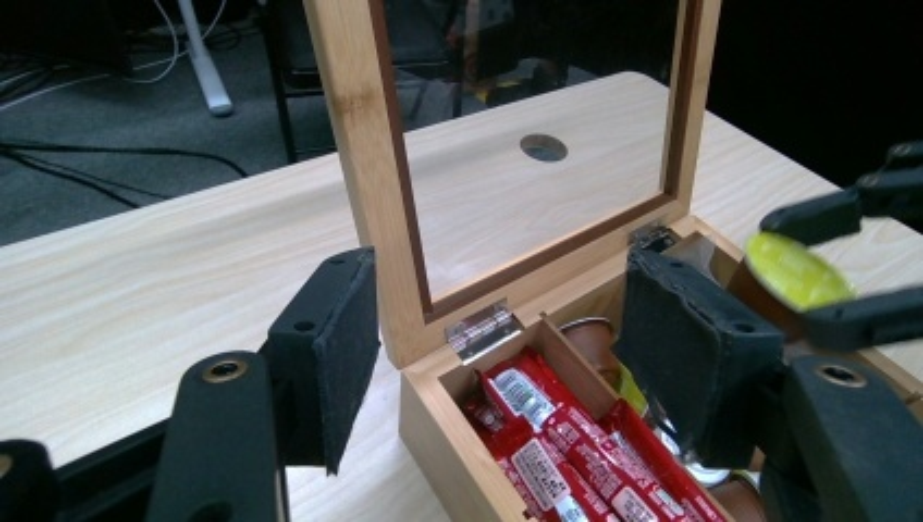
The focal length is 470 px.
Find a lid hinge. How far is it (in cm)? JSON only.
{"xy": [484, 325], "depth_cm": 23.8}
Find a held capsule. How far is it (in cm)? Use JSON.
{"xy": [795, 270], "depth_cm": 20.6}
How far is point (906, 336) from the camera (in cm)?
17.2
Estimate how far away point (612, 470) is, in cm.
19.9
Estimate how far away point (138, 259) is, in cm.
33.4
